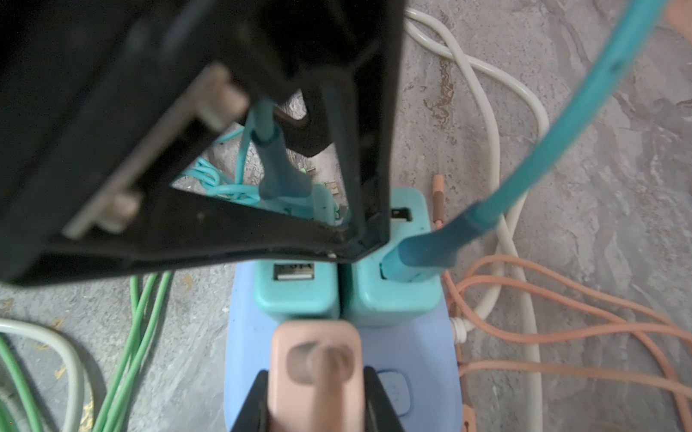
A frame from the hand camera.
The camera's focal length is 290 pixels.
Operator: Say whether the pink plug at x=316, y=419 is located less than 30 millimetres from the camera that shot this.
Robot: no
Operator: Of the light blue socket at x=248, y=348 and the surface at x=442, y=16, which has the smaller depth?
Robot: the light blue socket at x=248, y=348
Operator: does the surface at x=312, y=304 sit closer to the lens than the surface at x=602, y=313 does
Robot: yes
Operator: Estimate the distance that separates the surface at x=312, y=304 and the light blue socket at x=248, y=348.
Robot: ~46 millimetres
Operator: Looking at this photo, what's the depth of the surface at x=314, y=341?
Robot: ~77 millimetres
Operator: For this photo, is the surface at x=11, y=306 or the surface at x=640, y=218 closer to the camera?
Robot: the surface at x=11, y=306
